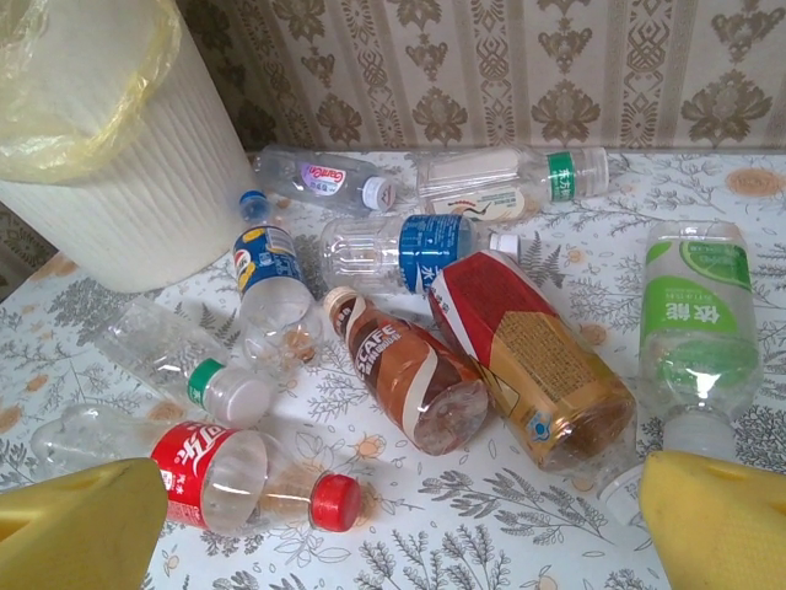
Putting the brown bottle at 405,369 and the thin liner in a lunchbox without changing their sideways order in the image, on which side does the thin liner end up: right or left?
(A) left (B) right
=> A
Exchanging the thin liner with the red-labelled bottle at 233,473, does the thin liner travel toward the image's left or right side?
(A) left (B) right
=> B
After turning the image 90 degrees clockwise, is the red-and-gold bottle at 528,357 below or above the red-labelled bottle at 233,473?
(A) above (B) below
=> B
